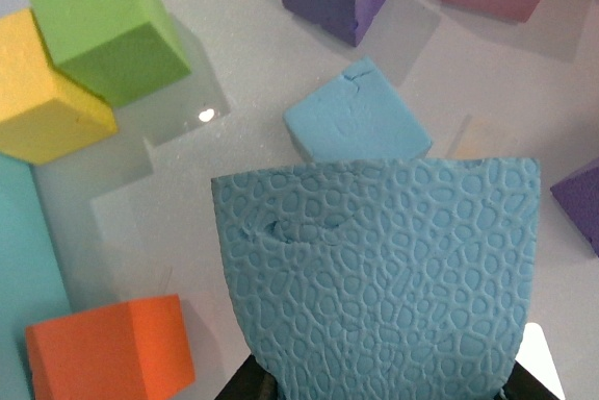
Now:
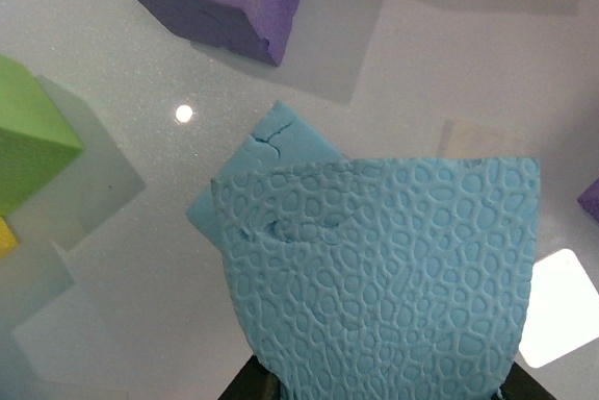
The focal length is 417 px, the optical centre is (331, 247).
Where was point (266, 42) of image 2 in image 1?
[356, 23]
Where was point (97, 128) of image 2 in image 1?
[204, 60]
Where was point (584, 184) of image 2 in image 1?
[557, 180]
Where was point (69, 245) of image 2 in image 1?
[157, 142]
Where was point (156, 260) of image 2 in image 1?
[224, 168]
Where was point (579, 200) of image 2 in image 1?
[551, 188]
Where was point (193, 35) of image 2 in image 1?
[300, 10]
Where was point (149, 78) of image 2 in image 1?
[254, 34]
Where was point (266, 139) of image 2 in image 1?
[352, 78]
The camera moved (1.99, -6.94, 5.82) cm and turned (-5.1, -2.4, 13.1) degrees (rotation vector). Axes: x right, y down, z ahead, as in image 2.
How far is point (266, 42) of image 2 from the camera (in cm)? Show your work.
Match in image 1: (356, 23)
Lens distortion: small
Corrected for the turn = (356, 23) rotated by (5.1, 2.4, -13.1) degrees = (317, -29)
Parallax in y = -29 - 42 = -71 px
Pixels from centre = -29 - 247 = -276 px
Depth = (focal length * move down - pixels from centre * move ahead) / parallax = (417 * (-6.94) - (-276) * 5.82) / (-71) = (-2893.98 - (-1606.32)) / (-71) = -1287.66 / (-71) = 18.1 cm
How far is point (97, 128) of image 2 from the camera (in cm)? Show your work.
Match in image 1: (204, 60)
Lens distortion: small
Corrected for the turn = (204, 60) rotated by (5.1, 2.4, -13.1) degrees = (174, 50)
Parallax in y = 50 - 128 = -78 px
Pixels from centre = 50 - 247 = -197 px
Depth = (focal length * move down - pixels from centre * move ahead) / parallax = (417 * (-6.94) - (-197) * 5.82) / (-78) = (-2893.98 - (-1146.54)) / (-78) = -1747.44 / (-78) = 22.4 cm
